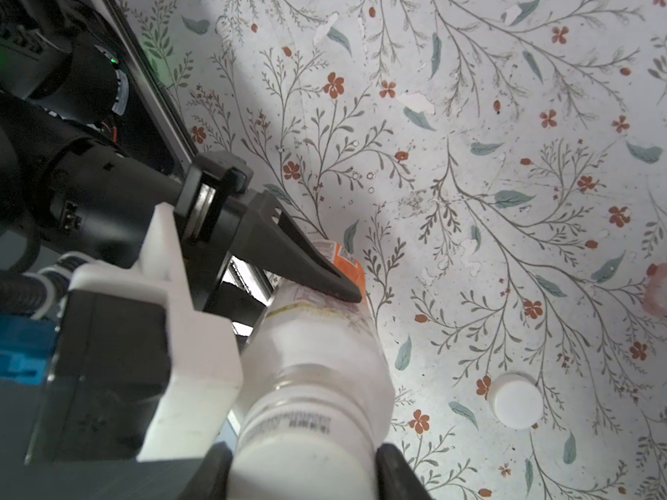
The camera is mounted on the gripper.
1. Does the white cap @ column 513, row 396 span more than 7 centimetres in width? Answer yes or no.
no
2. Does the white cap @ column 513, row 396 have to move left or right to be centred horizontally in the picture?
left
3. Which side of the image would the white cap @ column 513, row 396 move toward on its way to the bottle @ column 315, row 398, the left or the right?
left
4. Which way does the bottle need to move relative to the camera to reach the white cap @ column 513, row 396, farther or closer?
farther
